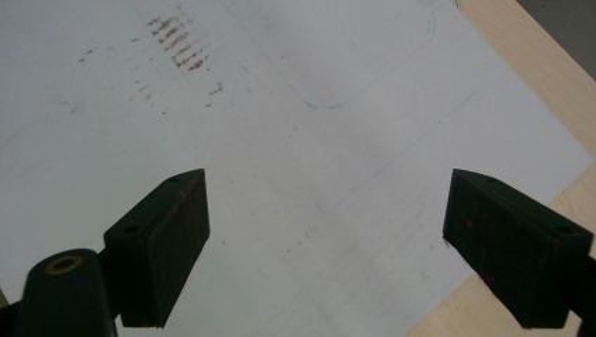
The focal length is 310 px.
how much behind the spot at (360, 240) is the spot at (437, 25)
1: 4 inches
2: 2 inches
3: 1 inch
2
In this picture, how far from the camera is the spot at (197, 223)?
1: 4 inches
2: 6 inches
1
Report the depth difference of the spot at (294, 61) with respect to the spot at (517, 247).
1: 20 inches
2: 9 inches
2
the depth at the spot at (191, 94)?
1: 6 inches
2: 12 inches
2
